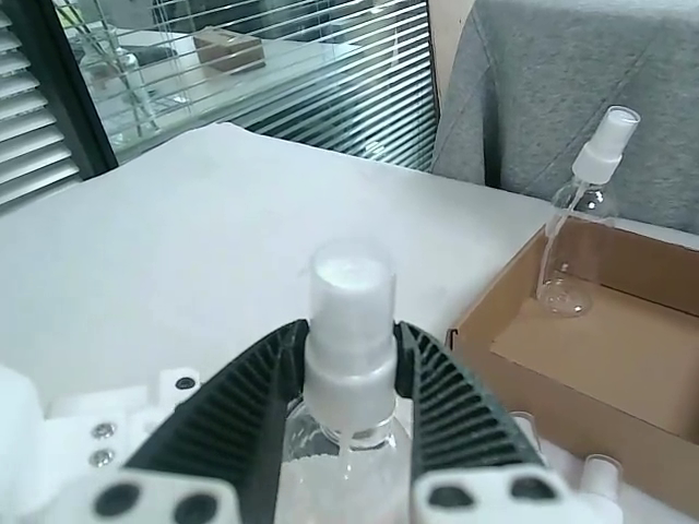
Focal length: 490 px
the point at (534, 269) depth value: 15.8 inches
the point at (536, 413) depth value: 12.3 inches
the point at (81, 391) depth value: 14.5 inches
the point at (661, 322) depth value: 15.3 inches
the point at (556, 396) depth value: 11.7 inches
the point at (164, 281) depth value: 17.9 inches
